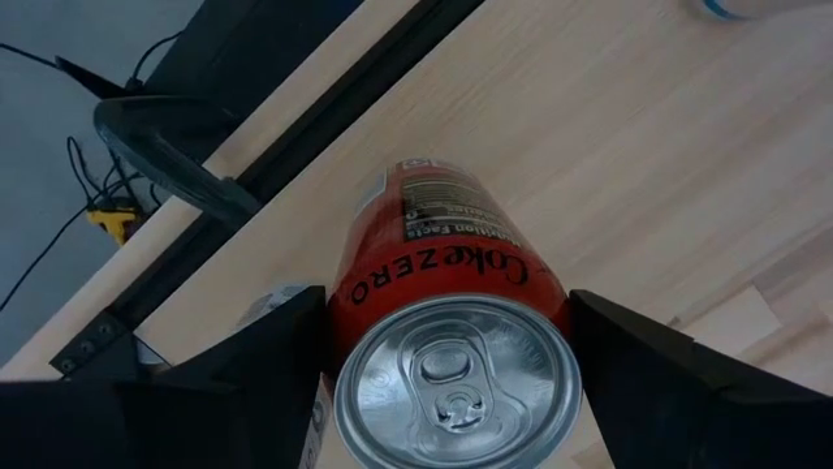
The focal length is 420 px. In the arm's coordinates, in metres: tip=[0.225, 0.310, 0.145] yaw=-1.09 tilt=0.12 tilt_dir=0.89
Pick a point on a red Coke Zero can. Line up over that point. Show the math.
Red Coke Zero can: at (448, 340)
Spot straight below the gripper: (458, 312)
Offset right in the picture ≈ -0.003 m
Offset up in the picture ≈ 0.005 m, after correcting for the viewing angle (in raw pixels, the point is below the landing spot)
Picture right, in the arm's axes = (cos(yaw), sin(yaw)) = (cos(-1.09), sin(-1.09)) = (0.462, -0.887)
Picture up, in the arm's axes = (-sin(yaw), cos(yaw)) = (0.887, 0.462)
Move = offset right × picture right + offset up × picture up = -0.003 × (0.462, -0.887) + 0.005 × (0.887, 0.462) = (0.003, 0.005) m
Goal = tip + move = (0.225, 0.310) + (0.003, 0.005) = (0.228, 0.315) m
Length of the move = √(0.003² + 0.005²) = 0.006 m
Already lined up (within 0.02 m)? 0.006 < 0.02, so yes
